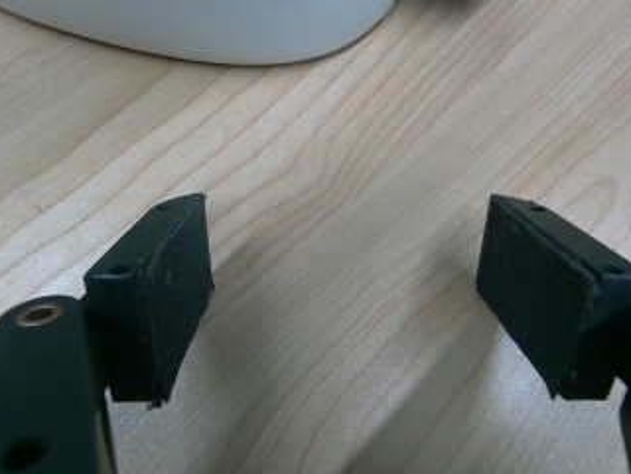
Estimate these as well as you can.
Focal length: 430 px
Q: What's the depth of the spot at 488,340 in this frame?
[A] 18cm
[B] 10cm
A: [B] 10cm
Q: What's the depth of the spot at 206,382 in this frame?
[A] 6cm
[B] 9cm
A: [B] 9cm
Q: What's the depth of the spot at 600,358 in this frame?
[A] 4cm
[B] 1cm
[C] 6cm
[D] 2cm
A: [C] 6cm
